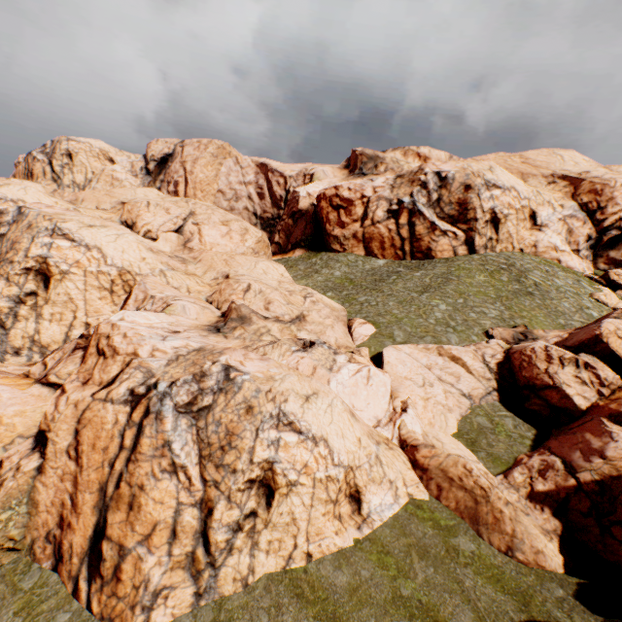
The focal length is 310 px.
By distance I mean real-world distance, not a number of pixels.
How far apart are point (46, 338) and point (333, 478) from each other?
86.3 ft

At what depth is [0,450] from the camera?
15.4 metres

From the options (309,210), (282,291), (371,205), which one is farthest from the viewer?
(309,210)

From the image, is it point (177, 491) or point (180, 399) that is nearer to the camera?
point (177, 491)

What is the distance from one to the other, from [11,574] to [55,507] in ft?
9.05

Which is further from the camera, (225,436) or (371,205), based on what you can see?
(371,205)

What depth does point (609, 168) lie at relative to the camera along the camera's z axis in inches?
2143

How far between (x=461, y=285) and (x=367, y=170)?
39046 millimetres

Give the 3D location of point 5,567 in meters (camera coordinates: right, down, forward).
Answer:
(-12.72, 10.66, 12.95)

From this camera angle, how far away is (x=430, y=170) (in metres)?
47.6

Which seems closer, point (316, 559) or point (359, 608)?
point (359, 608)

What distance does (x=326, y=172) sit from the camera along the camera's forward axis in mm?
68250

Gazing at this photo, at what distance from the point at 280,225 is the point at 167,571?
191ft

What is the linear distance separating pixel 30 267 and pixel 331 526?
29.3 metres

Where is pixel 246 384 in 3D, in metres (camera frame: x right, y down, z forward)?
(-2.86, 3.25, 13.77)

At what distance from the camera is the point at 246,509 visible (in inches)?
475

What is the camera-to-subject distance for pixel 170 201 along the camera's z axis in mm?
47906

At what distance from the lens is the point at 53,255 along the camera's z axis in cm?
2578

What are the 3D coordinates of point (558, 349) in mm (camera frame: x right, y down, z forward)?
(17062, 2648, 21453)

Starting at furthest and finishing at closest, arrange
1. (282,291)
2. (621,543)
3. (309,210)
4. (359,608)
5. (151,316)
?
(309,210) → (282,291) → (151,316) → (621,543) → (359,608)

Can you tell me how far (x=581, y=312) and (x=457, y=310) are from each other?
15.2 m

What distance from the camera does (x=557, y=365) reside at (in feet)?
68.1

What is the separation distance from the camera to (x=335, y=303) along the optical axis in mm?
33938
